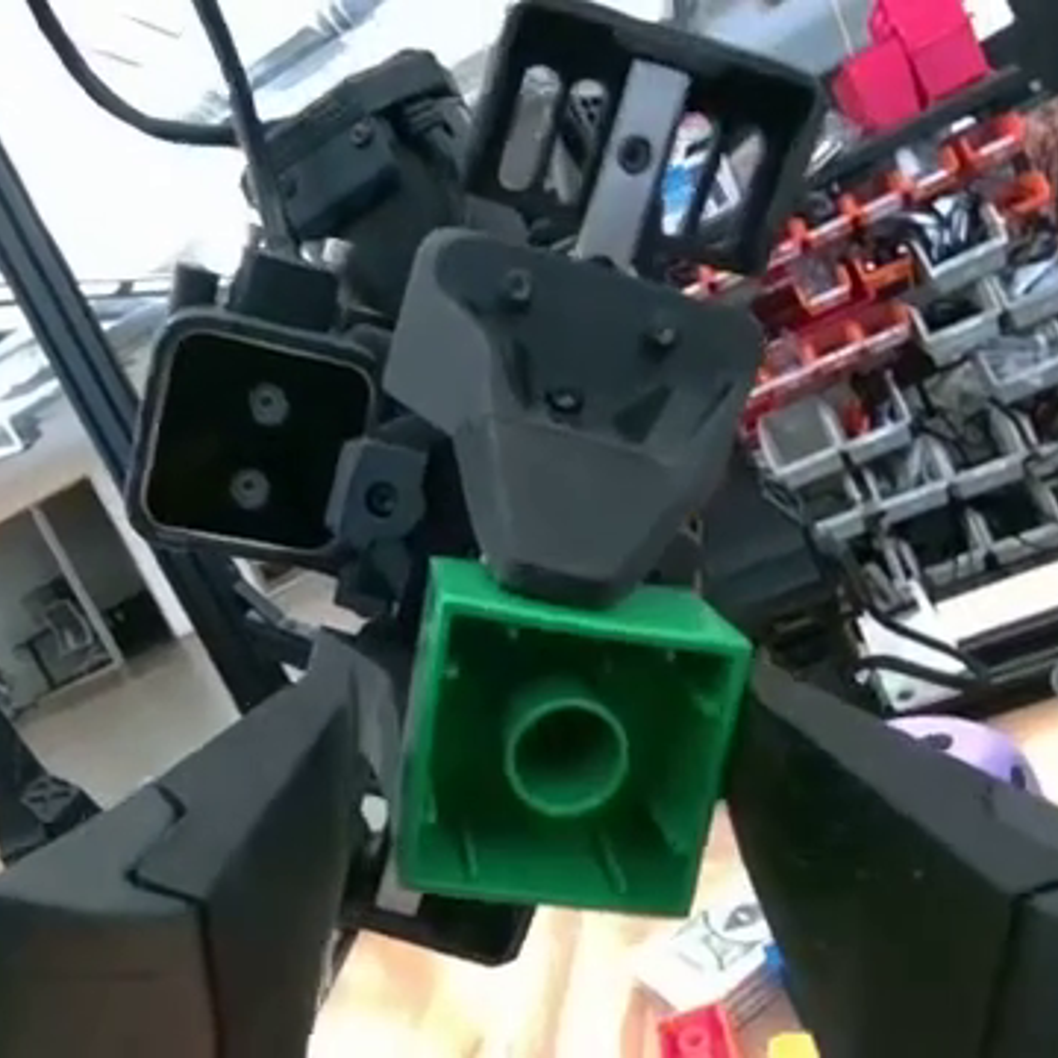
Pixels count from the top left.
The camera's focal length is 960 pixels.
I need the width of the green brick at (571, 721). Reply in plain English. I'd estimate 0.033 m.
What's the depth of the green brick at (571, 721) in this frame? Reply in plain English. Roughly 0.106 m from the viewpoint.
